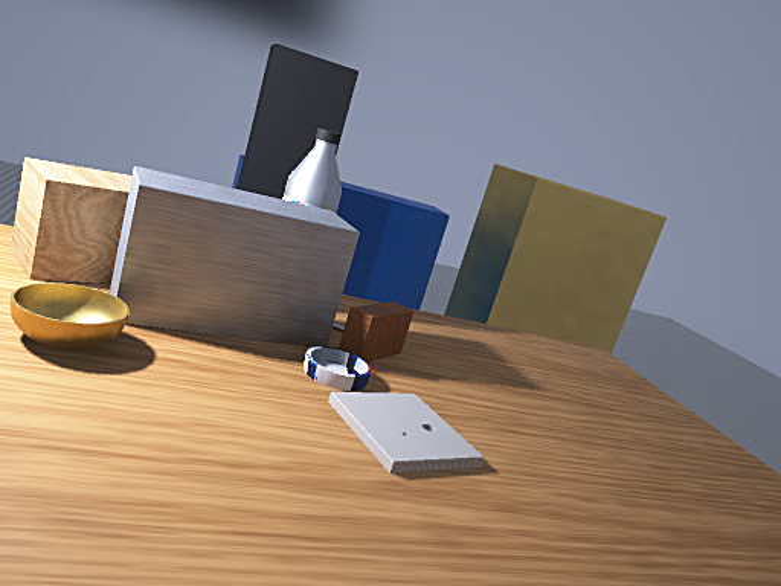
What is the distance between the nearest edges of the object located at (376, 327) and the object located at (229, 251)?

1.4 centimetres

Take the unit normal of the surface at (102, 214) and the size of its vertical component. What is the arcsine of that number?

0 deg

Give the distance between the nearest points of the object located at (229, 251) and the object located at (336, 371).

3.2 centimetres

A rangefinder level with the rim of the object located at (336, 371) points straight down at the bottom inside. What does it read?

1.4 centimetres

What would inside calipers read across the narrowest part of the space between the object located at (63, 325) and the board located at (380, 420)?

19.0 centimetres

